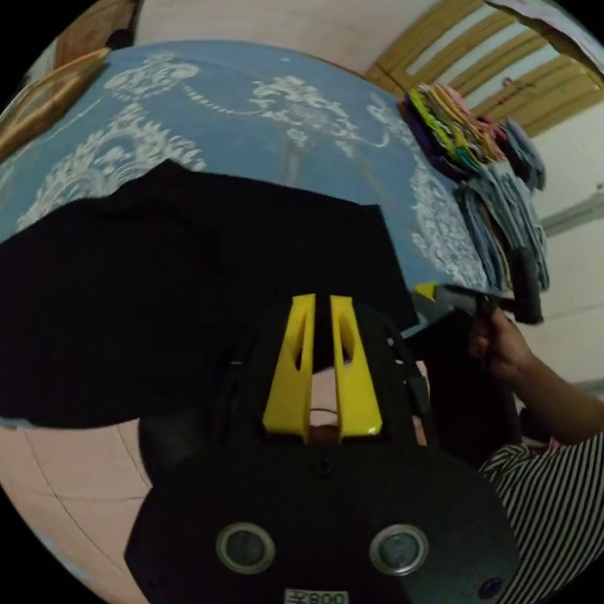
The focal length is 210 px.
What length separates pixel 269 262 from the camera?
28.6 centimetres

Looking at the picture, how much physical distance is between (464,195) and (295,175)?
2.314ft

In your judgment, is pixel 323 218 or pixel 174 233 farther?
pixel 323 218

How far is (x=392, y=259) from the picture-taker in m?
0.391

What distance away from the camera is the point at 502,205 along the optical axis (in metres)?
0.479

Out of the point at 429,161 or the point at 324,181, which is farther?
the point at 429,161

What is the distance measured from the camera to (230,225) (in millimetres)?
275

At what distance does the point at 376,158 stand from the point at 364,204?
0.684 ft

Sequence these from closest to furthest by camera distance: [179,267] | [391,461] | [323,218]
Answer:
[391,461] < [179,267] < [323,218]

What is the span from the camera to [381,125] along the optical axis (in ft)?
1.816

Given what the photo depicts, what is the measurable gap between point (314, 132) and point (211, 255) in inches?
15.56

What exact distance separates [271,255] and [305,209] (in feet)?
0.349

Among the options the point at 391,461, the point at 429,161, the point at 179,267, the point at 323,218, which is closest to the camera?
the point at 391,461

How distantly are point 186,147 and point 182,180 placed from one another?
0.100 m

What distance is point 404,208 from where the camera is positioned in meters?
0.464

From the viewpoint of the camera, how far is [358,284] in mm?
338

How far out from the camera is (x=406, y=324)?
0.360 metres

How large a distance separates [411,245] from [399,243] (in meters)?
0.044

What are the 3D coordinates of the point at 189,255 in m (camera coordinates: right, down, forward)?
(-0.144, -0.058, 0.249)

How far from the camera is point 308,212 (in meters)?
0.333

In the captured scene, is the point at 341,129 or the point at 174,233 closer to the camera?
the point at 174,233

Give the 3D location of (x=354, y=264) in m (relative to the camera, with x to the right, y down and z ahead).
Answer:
(0.087, -0.063, 0.346)

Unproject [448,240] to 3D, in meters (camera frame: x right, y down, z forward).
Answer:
(0.430, -0.186, 0.523)
